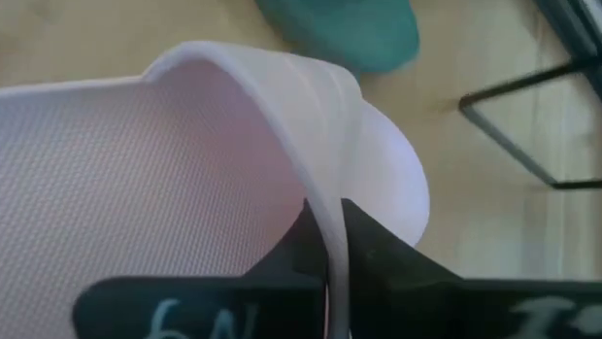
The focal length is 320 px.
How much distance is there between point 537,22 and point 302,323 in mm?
508

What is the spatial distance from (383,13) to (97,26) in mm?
147

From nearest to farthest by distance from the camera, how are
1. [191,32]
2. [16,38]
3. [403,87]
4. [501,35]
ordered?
[16,38] < [191,32] < [403,87] < [501,35]

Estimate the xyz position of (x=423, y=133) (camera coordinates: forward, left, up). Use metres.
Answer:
(0.248, -0.096, 0.028)

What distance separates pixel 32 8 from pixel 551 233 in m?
0.466

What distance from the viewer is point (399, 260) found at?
0.214ft

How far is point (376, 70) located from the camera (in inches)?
7.39

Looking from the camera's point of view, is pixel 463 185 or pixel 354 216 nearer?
pixel 354 216

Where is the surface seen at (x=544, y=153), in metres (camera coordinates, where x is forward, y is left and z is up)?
(0.358, -0.276, 0.018)

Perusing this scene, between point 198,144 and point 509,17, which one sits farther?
point 509,17

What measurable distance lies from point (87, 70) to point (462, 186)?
270 millimetres

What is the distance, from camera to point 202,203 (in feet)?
0.428

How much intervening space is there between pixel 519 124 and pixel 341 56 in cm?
26.2

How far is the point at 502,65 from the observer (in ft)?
1.088

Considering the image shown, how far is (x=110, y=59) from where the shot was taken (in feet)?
0.432

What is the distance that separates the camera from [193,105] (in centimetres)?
13.0

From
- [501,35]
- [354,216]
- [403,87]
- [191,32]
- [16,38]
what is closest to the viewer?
[354,216]

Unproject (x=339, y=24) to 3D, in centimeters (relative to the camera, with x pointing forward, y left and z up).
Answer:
(17.0, -2.1, 7.8)

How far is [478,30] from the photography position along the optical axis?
0.311 metres

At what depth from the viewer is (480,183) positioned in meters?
0.283

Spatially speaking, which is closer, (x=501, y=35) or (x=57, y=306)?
(x=57, y=306)

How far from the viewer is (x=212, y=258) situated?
0.129 m

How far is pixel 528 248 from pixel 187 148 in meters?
0.346
